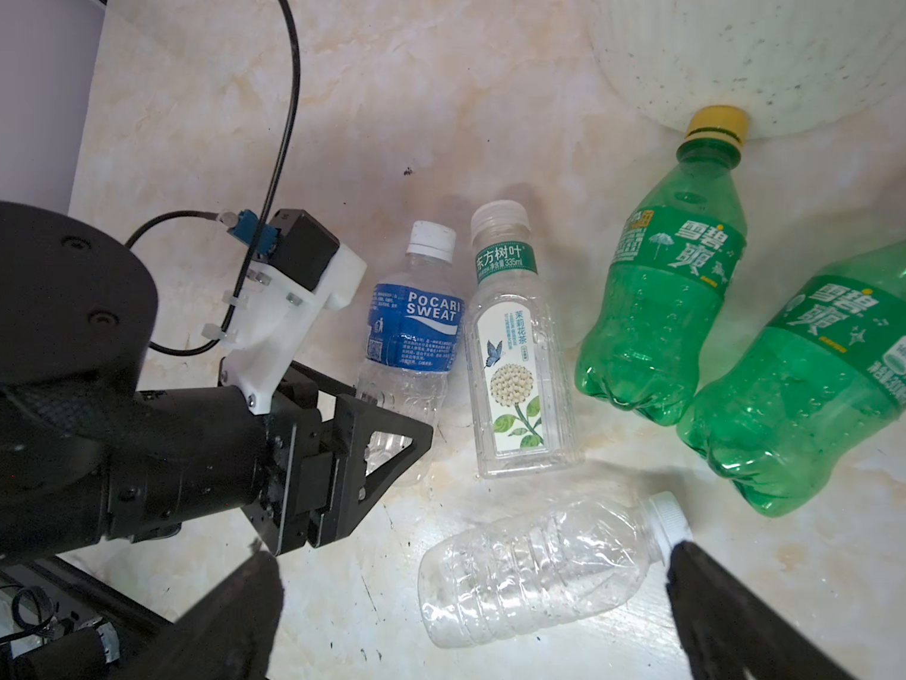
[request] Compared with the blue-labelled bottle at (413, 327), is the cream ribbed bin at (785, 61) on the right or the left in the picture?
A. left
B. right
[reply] B.
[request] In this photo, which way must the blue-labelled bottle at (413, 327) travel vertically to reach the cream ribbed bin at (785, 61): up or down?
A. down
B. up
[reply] B.
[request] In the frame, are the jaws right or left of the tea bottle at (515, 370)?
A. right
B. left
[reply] B.
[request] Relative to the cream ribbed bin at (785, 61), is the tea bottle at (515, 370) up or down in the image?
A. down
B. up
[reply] A.
